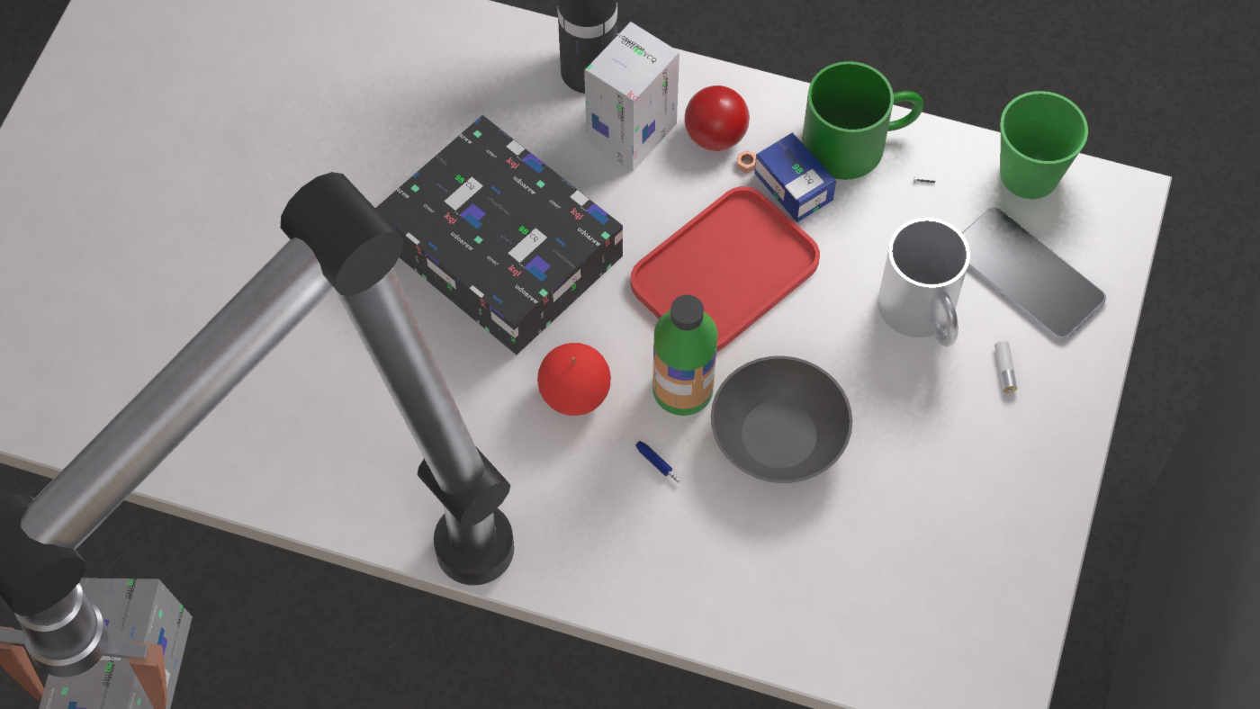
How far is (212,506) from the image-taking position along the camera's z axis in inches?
77.39

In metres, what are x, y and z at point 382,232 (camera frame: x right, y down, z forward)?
(-0.159, -0.078, 1.342)

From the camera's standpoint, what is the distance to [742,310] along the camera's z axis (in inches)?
81.19

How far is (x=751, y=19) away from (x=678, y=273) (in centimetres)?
110.3

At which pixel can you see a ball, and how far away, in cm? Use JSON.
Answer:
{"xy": [716, 118], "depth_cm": 210.0}

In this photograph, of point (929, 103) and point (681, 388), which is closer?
point (681, 388)

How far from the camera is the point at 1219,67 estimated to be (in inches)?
120.34

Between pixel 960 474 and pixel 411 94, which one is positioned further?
pixel 411 94

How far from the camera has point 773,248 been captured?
2.096 metres

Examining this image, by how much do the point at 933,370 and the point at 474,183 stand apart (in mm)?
486

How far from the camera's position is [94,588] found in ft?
5.441

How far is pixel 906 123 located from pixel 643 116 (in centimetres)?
27.7

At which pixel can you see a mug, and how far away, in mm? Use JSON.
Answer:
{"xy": [852, 118], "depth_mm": 2169}

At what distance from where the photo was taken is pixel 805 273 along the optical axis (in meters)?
2.071

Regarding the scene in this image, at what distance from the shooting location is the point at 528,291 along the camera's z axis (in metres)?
2.005

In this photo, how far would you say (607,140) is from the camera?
6.977ft

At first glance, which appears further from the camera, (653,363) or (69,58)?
(69,58)

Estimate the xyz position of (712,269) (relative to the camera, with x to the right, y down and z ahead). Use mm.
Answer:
(82, -85, 2084)

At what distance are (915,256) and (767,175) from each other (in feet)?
0.574
